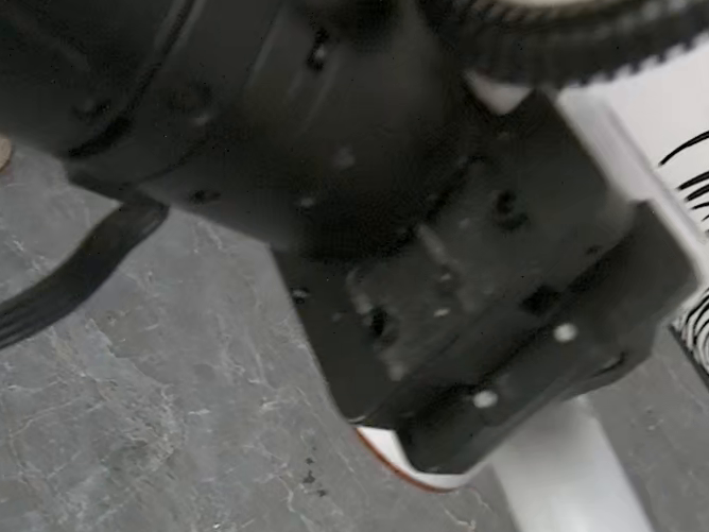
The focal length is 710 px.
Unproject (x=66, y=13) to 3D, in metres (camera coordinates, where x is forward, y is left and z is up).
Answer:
(0.087, 0.031, 0.025)

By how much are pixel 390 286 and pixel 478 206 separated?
0.073 ft

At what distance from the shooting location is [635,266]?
135mm

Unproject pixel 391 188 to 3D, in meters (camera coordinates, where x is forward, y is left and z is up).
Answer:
(0.127, -0.007, 0.012)

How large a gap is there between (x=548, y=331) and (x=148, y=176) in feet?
0.25

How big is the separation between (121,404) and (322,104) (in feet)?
1.18

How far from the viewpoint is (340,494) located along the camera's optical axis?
0.43 m

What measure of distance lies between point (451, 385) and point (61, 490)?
31.9 cm

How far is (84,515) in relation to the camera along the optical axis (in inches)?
15.21

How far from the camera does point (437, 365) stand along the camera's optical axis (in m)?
0.13

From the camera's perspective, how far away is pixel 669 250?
0.13 m

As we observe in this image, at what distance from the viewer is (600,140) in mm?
129

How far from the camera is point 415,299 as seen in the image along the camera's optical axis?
13.4cm

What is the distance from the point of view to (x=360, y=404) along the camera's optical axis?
13.6 cm

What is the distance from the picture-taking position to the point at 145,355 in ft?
1.49

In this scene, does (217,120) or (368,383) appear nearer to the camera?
(217,120)

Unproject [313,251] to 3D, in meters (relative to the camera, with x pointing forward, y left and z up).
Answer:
(0.139, 0.007, 0.002)

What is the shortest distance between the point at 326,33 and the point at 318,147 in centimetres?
1.5

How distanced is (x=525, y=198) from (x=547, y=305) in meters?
0.02
